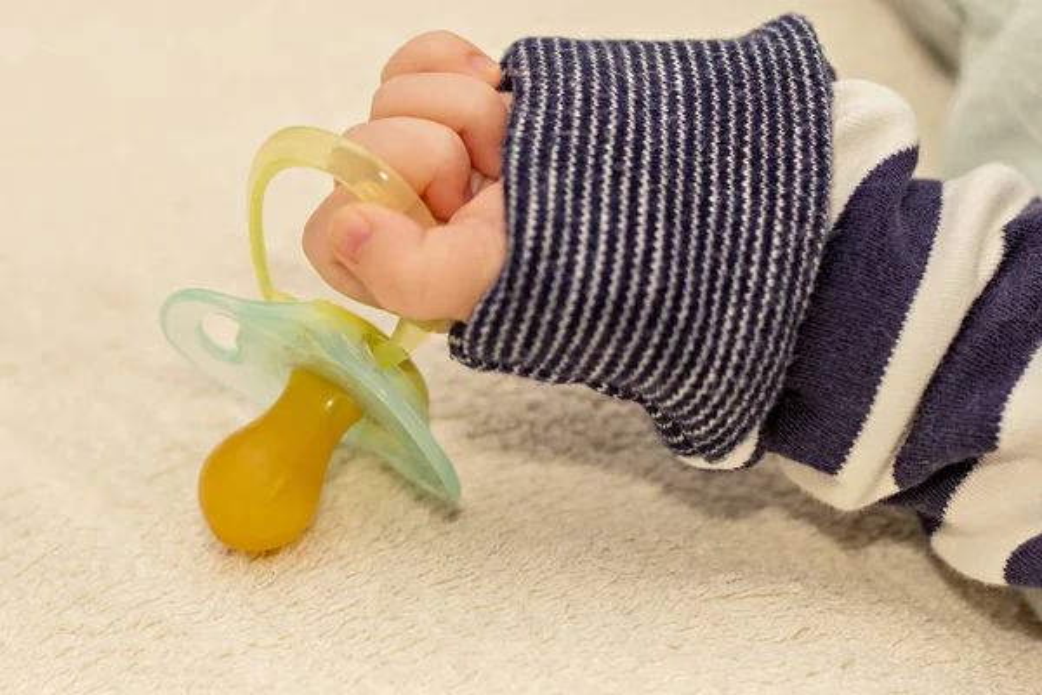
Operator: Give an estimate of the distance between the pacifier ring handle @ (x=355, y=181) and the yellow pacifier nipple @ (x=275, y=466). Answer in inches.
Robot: roughly 1.8 inches
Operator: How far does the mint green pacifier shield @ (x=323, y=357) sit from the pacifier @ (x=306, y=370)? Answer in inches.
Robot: roughly 0.4 inches
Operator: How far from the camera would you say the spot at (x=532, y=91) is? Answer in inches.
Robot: roughly 8.9 inches
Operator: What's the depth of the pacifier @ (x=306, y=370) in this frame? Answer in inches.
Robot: roughly 9.7 inches
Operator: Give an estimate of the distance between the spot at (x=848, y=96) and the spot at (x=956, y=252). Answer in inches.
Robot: roughly 1.1 inches
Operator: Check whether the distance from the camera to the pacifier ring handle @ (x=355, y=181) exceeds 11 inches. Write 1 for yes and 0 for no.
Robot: 0
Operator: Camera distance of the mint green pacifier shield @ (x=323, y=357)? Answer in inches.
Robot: roughly 9.3 inches
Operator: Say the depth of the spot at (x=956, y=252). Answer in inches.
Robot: roughly 9.3 inches
